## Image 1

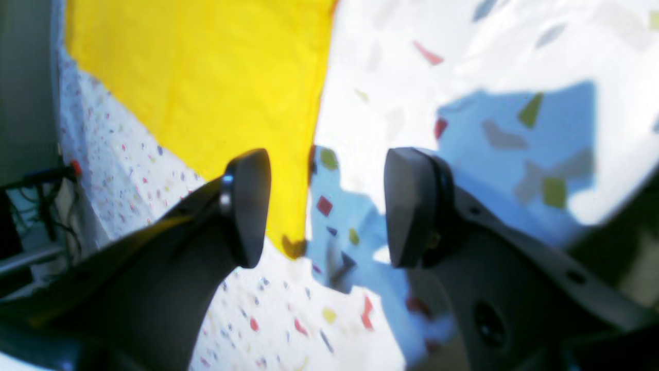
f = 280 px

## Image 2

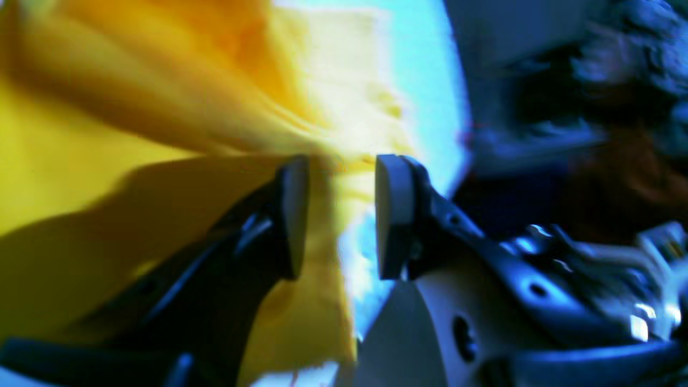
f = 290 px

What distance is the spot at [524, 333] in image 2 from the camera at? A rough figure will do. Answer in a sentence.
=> It's about 54 millimeters away.
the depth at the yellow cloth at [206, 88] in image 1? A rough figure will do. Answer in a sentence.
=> That's 205 millimeters.
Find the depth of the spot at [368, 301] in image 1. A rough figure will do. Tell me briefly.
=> 147 millimeters from the camera.
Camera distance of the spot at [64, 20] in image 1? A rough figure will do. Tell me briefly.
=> Looks like 416 millimeters.
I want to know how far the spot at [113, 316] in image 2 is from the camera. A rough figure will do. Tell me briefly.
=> 51 millimeters.
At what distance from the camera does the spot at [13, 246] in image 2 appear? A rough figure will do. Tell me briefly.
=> Approximately 104 millimeters.
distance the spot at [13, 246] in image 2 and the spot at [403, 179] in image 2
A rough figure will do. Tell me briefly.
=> Approximately 142 millimeters.
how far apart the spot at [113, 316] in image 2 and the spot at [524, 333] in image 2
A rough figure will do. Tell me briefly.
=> Around 74 millimeters.
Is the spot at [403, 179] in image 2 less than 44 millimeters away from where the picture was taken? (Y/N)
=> N
